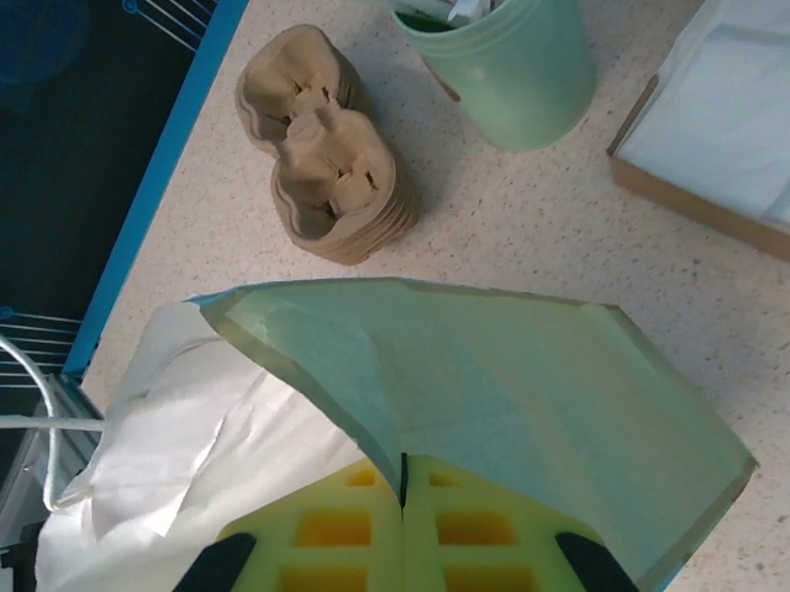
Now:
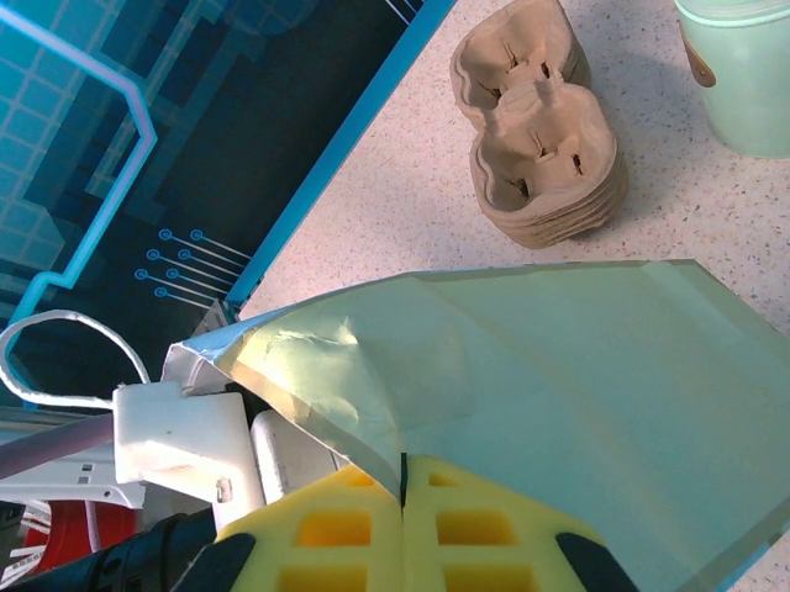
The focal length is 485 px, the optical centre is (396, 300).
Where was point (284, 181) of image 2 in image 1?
[99, 234]
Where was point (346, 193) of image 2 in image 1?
[168, 235]
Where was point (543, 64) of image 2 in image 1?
[324, 88]
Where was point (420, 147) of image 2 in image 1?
[233, 178]
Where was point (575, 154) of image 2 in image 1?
[367, 172]
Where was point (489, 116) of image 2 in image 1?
[281, 148]
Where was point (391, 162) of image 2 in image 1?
[208, 197]
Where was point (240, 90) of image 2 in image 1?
[15, 147]
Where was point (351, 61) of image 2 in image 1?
[142, 97]
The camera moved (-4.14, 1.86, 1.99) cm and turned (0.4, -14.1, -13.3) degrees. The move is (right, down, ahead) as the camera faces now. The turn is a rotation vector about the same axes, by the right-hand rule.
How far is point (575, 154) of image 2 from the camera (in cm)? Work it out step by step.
In image 1: (367, 172)
Lens distortion: small
Corrected for the turn = (367, 172) rotated by (-0.4, 14.1, 13.3) degrees = (517, 183)
Parallax in x = 517 − 575 = -58 px
Pixels from centre = 517 − 396 = 121 px
Depth = (focal length × move right − pixels from centre × move ahead) ÷ parallax = (485 × (-4.14) − 121 × 1.99) ÷ (-58) = (-2007.9 − 240.79) ÷ (-58) = -2248.69 ÷ (-58) = 38.8 cm
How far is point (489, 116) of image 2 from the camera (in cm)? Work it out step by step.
In image 1: (281, 148)
Lens distortion: small
Corrected for the turn = (281, 148) rotated by (-0.4, 14.1, 13.3) degrees = (438, 146)
Parallax in x = 438 − 489 = -51 px
Pixels from centre = 438 − 396 = 42 px
Depth = (focal length × move right − pixels from centre × move ahead) ÷ parallax = (485 × (-4.14) − 42 × 1.99) ÷ (-51) = (-2007.9 − 83.58) ÷ (-51) = -2091.48 ÷ (-51) = 41.0 cm
